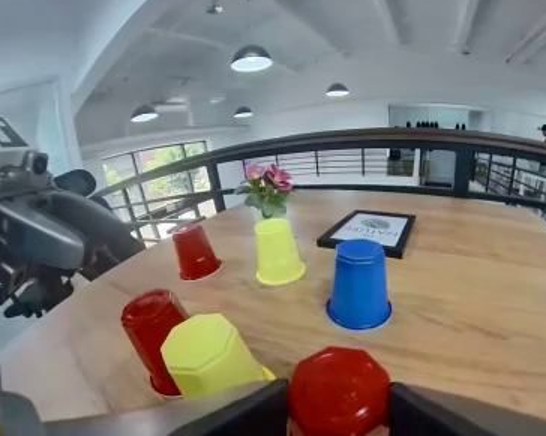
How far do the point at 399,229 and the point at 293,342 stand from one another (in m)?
0.316

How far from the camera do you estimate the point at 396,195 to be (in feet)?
2.287

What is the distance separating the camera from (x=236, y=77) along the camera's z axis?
570.8 cm

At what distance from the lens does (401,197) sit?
66.8 cm

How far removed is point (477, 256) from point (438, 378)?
262mm

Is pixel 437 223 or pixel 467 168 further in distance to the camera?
pixel 467 168

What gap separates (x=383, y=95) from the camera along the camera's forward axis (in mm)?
4938

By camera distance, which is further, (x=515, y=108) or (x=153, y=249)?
(x=515, y=108)

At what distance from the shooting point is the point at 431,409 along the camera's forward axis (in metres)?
0.042

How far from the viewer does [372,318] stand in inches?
7.46

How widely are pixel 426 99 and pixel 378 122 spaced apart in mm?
1299

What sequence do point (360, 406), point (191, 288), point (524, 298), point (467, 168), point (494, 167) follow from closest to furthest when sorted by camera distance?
point (360, 406) < point (524, 298) < point (191, 288) < point (467, 168) < point (494, 167)

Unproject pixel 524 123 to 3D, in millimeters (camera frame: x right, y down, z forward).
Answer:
(5354, -2679, 3202)

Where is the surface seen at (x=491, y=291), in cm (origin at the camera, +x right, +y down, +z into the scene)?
(26.9, 7.9, 18.8)

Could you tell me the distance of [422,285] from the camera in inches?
9.23

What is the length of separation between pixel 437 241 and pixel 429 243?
1.7 centimetres

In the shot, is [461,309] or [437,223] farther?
[437,223]

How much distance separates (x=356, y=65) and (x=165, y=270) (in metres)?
6.076

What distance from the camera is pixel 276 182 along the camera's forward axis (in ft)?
1.416

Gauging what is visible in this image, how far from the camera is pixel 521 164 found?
245.5 centimetres

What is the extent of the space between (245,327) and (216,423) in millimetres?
194

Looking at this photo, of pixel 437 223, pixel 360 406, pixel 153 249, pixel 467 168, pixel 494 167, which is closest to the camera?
pixel 360 406

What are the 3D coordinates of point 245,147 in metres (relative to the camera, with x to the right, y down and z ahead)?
(-0.144, -0.351, 1.187)
